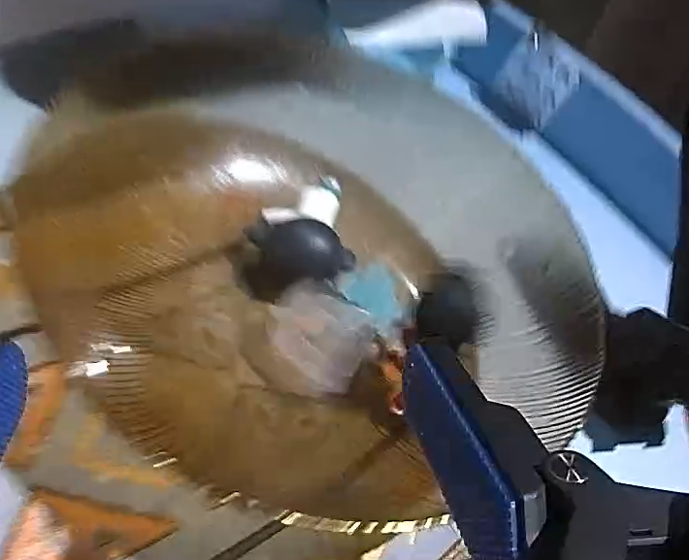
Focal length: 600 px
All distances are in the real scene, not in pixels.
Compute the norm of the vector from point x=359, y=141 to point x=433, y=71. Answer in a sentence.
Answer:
The real-world distance between point x=359, y=141 and point x=433, y=71 is approximately 7.3 inches.
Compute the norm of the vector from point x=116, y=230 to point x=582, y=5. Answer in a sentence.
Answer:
The real-world distance between point x=116, y=230 and point x=582, y=5 is approximately 38.8 inches.
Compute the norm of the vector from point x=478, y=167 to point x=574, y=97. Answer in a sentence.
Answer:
The real-world distance between point x=478, y=167 and point x=574, y=97 is approximately 8.2 inches.
